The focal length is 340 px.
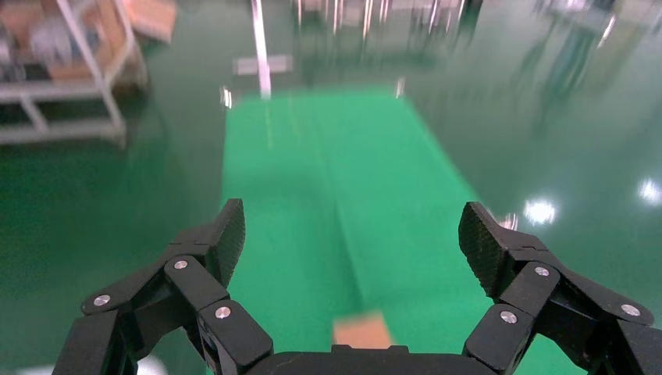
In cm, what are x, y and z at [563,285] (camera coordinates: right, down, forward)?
(6.6, 2.7, 9.7)

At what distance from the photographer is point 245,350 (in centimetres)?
7.2

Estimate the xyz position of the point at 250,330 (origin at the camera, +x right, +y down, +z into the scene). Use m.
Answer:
(-0.019, 0.032, 0.077)

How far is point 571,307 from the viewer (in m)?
0.09

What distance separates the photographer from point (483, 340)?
7.4 cm

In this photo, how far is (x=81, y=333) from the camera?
7.6cm

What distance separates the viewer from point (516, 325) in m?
0.08

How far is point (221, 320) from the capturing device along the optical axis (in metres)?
0.08

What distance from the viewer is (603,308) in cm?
8.4

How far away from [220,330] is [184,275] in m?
0.03

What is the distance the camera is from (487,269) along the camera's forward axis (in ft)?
0.40

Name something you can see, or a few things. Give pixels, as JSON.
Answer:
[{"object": "green-covered bench", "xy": [343, 188]}, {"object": "small cardboard box", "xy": [361, 332]}]
